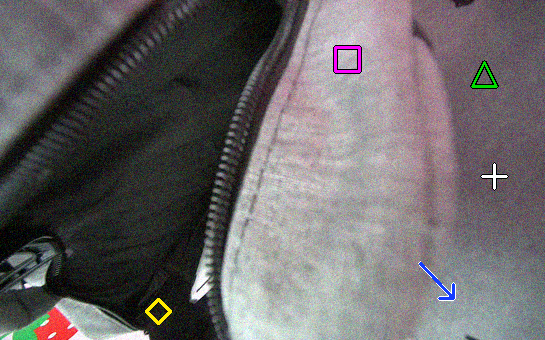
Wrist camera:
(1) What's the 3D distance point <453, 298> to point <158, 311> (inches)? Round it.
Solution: around 11 in
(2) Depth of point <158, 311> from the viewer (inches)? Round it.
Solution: around 8 in
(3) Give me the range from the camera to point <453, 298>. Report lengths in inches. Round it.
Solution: around 5 in
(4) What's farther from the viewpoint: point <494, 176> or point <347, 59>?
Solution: point <494, 176>
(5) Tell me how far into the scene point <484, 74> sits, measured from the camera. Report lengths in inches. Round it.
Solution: around 5 in
